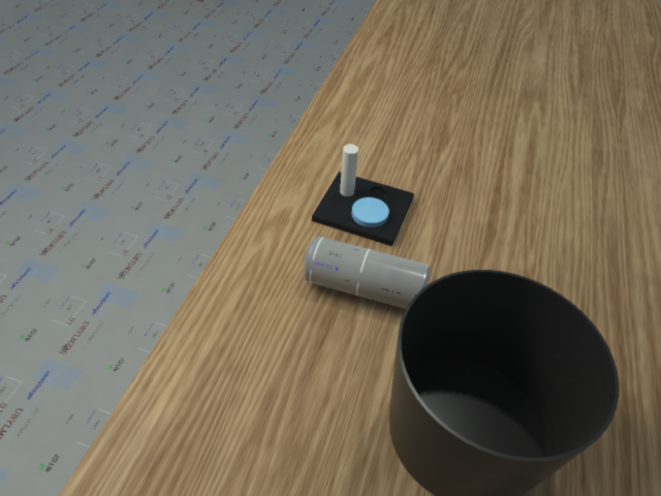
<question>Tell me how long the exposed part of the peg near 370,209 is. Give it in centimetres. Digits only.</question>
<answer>0.8</answer>
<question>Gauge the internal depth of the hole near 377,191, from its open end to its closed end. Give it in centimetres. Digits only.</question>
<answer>0.5</answer>
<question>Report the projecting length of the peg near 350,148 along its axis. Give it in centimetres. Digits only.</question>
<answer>7.0</answer>
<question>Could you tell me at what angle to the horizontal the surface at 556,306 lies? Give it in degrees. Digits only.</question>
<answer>87</answer>
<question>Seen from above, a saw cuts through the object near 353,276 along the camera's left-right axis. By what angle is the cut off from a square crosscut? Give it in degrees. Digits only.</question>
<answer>75</answer>
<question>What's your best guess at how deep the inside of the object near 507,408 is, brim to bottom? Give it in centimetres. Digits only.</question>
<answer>12.7</answer>
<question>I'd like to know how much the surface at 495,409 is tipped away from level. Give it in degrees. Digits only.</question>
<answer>0</answer>
